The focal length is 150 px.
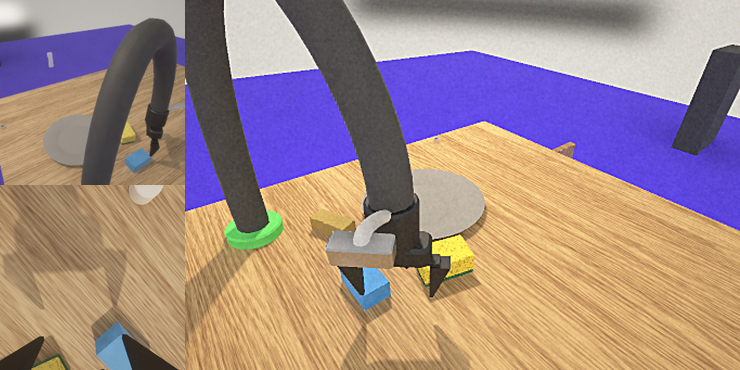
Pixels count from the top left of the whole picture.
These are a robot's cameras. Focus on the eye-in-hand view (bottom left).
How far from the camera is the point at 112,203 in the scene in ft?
0.60

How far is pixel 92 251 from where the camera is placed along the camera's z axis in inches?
7.52

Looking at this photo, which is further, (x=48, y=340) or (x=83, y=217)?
(x=48, y=340)

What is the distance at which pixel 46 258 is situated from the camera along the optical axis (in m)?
0.19

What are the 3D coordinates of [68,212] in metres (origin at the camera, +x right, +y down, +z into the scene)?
(-0.030, -0.082, 0.183)

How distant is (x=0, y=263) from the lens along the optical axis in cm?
18.9

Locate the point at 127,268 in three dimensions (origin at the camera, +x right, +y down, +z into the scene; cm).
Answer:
(4.7, -1.3, 19.5)

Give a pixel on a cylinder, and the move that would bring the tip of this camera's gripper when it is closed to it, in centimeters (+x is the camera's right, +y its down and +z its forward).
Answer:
(143, 193), offset (6.7, -16.3, -1.0)

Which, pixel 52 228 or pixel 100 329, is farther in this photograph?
pixel 100 329

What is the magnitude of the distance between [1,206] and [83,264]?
0.12 metres

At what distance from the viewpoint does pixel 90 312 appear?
202 millimetres

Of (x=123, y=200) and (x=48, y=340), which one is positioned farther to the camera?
(x=48, y=340)

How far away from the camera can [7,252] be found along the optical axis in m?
0.19

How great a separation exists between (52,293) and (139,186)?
0.16 meters

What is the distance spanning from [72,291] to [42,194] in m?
0.13

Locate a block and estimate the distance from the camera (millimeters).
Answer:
[113, 348], 177 millimeters

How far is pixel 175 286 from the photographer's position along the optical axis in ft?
0.66

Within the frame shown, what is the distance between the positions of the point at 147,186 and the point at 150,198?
1.3 centimetres

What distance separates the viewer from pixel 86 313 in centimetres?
20.2
